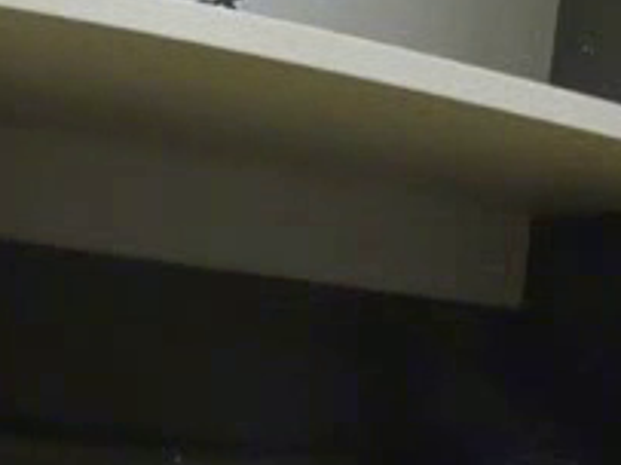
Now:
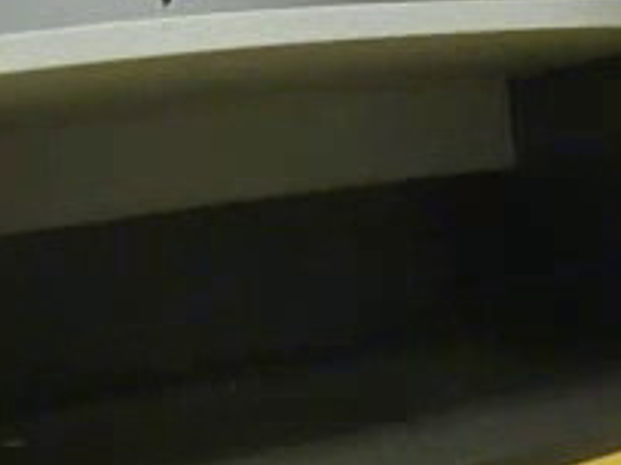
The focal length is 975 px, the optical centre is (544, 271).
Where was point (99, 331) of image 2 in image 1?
[43, 364]
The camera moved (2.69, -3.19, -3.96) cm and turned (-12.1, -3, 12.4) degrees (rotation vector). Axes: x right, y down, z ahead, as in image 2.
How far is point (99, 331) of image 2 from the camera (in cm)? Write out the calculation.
Same point in image 1: (43, 364)
Lens distortion: too large to triangulate
Depth by eye ≈ 54.7 cm
